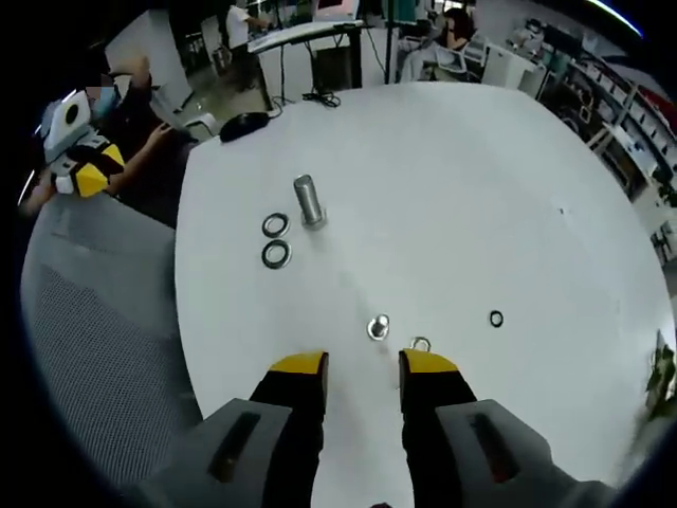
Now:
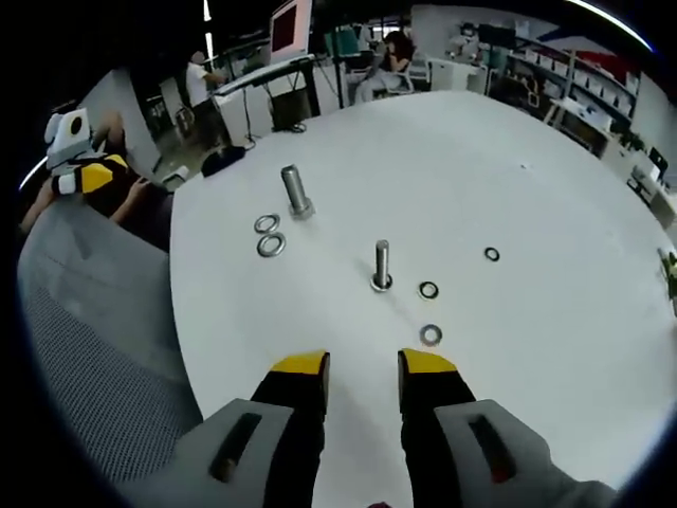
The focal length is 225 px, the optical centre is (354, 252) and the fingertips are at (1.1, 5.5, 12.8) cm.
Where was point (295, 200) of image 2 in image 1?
[308, 212]
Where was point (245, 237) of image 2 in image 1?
[251, 239]
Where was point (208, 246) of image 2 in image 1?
[214, 236]
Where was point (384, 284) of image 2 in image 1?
[381, 323]
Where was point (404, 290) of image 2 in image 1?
[396, 344]
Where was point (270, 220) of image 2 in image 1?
[279, 222]
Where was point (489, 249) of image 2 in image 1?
[494, 312]
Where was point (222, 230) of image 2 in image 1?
[230, 219]
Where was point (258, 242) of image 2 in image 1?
[264, 248]
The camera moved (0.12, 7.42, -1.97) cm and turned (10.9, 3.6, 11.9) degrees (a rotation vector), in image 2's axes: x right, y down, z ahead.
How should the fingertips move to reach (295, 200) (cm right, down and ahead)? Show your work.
In image 1: (308, 212)
Lens distortion: small
Without the rotation = (308, 212) rotated by (-10.9, -3.6, -11.9) degrees = (291, 266)
Shift in y = 266 - 200 = 66 px
Pixels from centre = 266 - 252 = 14 px
Depth = (focal length * move down - pixels from centre * move ahead) / shift = (225 * 7.42 - 14 * (-1.97)) / 66 = (1669.5 - (-27.58)) / 66 = 1697.08 / 66 = 25.7 cm
Right of the camera: about -7.1 cm
Down from the camera: about -6.3 cm
Offset = (right, down, depth) - fingertips = (-7.1, -6.3, 25.7) - (1.1, 5.5, 12.8) = (-8.2, -11.8, 12.9) cm
Between the fingers? no
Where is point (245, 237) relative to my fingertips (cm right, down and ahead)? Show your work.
In image 1: (251, 239)
Lens distortion: small
Without the rotation = (251, 239) rotated by (-10.9, -3.6, -11.9) degrees = (236, 306)
Shift in y = 306 - 237 = 69 px
Pixels from centre = 306 - 252 = 54 px
Depth = (focal length * move down - pixels from centre * move ahead) / shift = (225 * 7.42 - 54 * (-1.97)) / 69 = (1669.5 - (-106.38)) / 69 = 1775.88 / 69 = 25.7 cm
Right of the camera: about -13.5 cm
Down from the camera: about -1.9 cm
Offset = (right, down, depth) - fingertips = (-13.5, -1.9, 25.7) - (1.1, 5.5, 12.8) = (-14.6, -7.4, 12.9) cm
Between the fingers? no
